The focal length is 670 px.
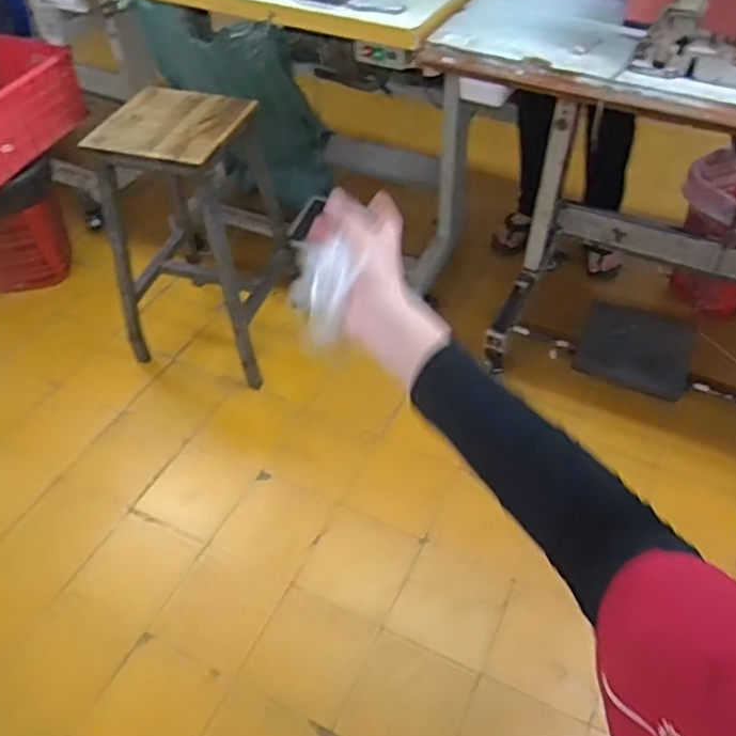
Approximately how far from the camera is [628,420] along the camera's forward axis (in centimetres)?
151.3

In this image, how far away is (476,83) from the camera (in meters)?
1.247

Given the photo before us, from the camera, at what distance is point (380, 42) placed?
4.169 ft

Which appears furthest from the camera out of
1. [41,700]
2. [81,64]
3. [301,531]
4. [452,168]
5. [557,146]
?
[81,64]

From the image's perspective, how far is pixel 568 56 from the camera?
1165 mm

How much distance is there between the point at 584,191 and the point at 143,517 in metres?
1.441

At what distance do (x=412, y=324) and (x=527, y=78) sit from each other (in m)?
0.839

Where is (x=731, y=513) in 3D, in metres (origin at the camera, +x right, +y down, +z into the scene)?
(0.791, 0.315, 1.425)

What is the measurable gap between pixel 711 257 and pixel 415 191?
2.751ft

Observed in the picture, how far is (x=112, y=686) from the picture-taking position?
1183 millimetres

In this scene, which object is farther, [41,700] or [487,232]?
[487,232]

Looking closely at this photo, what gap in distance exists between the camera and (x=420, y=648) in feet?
3.979

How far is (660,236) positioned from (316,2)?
0.964 m

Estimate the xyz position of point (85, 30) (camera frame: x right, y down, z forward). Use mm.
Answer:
(-757, -913, 1838)

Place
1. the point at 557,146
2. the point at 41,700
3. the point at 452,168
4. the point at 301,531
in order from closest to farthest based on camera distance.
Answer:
the point at 41,700 < the point at 301,531 < the point at 557,146 < the point at 452,168

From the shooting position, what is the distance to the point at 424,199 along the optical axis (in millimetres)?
1978

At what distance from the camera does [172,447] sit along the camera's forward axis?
1.539m

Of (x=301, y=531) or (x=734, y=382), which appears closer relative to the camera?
(x=301, y=531)

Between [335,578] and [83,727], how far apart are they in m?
0.480

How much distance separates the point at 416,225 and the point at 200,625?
50.51 inches

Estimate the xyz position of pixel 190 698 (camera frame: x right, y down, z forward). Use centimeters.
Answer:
(-30.3, 56.8, 117.6)

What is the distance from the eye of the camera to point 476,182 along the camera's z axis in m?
2.126
